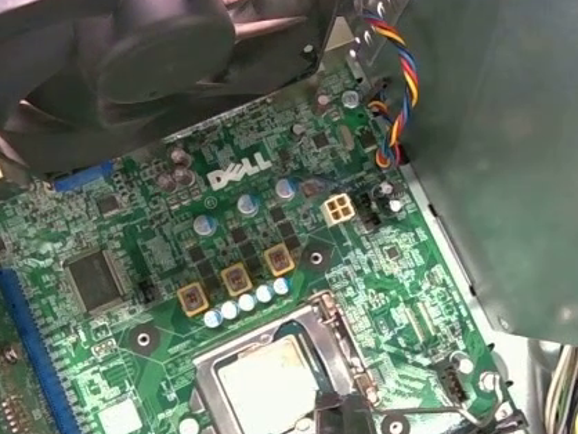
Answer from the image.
* **camera range to the spot at pixel (433, 111):** 8 in.
* **the spot at pixel (145, 94) camera range:** 6 in.
* **the spot at pixel (145, 94) to the spot at pixel (569, 382) dist:** 8 in.
* **depth of the spot at pixel (457, 220):** 9 in.
* **Euclidean the spot at pixel (433, 111)–the spot at pixel (335, 172):** 2 in.
* **distance camera to the spot at pixel (396, 248):** 9 in.
